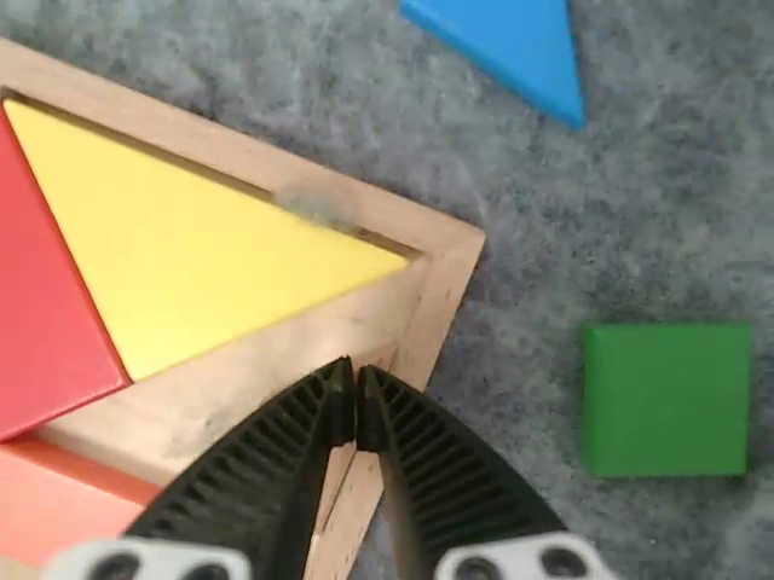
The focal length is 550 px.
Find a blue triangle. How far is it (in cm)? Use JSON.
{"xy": [517, 39], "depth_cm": 11.7}
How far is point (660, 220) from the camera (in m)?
0.13
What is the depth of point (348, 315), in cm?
13.1
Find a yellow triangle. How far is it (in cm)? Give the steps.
Location: (189, 262)
Endpoints: (127, 366), (207, 177)
Size in the image = √((207 - 127)² + (366 - 177)²) = 205 px
Real size ≈ 4.8 cm
Depth = focal length · real size / size in the image = 550 · 4.8 / 205 = 12.9 cm
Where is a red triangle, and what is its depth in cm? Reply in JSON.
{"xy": [61, 363], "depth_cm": 12.7}
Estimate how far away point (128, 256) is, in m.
0.12
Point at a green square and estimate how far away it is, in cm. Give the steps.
Location: (668, 386)
Endpoints: (666, 324), (666, 475)
Size in the image = 475 - 324 = 151 px
Real size ≈ 3.5 cm
Depth = focal length · real size / size in the image = 550 · 3.5 / 151 = 12.7 cm
